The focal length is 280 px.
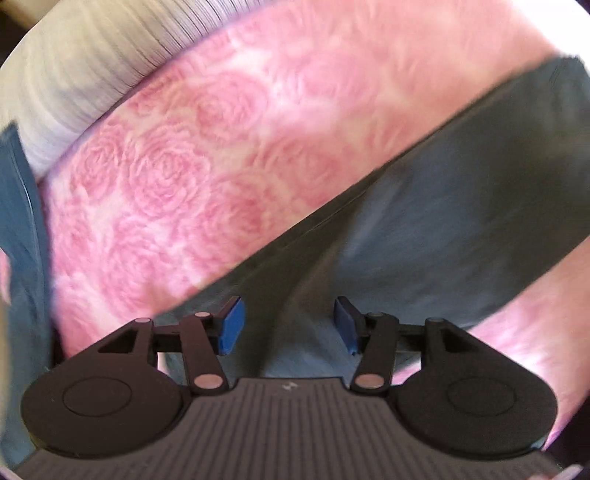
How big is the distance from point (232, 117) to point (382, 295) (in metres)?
0.249

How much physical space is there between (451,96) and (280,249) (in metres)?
0.269

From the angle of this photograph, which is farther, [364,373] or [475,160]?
[475,160]

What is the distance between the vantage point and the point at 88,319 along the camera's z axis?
28.7 cm

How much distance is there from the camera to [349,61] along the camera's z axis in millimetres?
280

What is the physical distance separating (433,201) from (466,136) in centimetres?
9.3

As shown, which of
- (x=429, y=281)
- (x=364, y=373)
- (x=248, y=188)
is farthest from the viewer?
(x=248, y=188)

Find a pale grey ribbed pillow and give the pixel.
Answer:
(74, 81)

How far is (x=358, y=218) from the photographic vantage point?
250mm

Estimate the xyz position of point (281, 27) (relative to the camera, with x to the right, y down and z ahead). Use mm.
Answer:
(-13, -284, 301)

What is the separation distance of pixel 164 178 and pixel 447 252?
0.314m

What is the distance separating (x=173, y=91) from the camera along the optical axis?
31.6cm

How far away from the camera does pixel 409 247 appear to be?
23.2cm

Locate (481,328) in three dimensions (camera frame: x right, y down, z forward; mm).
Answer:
(188, 92, 213)

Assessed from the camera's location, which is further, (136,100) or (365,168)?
(136,100)

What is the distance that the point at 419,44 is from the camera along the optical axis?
270 millimetres

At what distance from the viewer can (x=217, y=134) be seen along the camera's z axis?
294 millimetres

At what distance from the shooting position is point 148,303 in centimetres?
27.8
